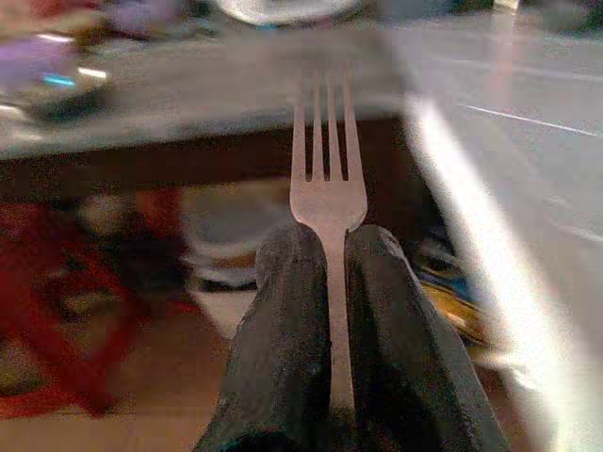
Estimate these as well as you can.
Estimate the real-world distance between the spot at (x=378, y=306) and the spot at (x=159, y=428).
Approximately 92.5 centimetres.
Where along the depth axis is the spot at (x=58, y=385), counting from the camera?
Approximately 80.9 centimetres.
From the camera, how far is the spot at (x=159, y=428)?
Approximately 82.0 centimetres.
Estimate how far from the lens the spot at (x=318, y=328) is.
Approximately 6.3 centimetres.
